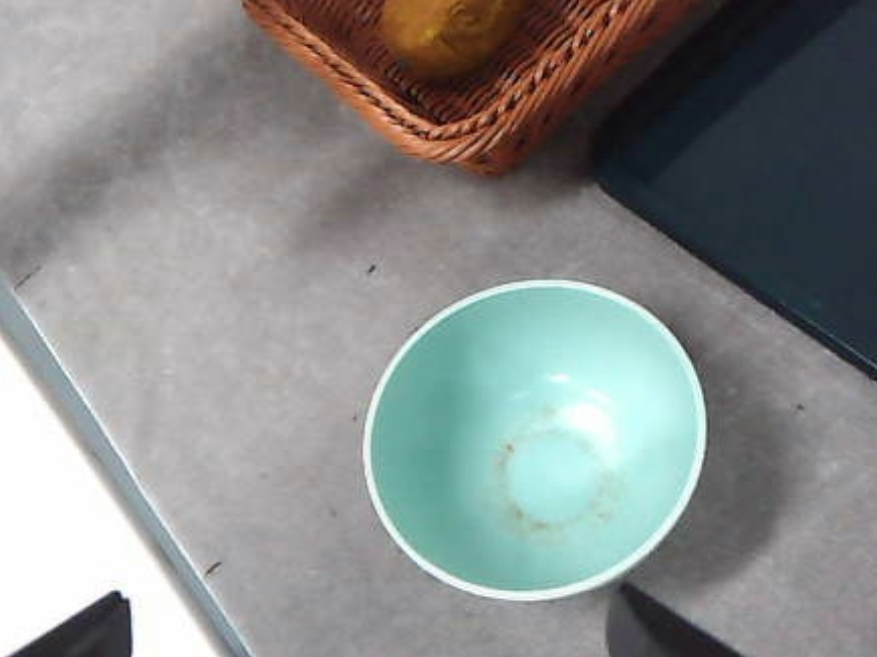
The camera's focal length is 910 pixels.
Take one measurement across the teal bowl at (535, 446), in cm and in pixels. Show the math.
Physical size: about 12.0 cm
Edge pixels: (363, 440), (704, 440)
Size in the image = 704 - 363 = 341 px
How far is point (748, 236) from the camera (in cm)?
37.4
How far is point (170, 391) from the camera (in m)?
0.450
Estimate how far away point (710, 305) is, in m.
0.372
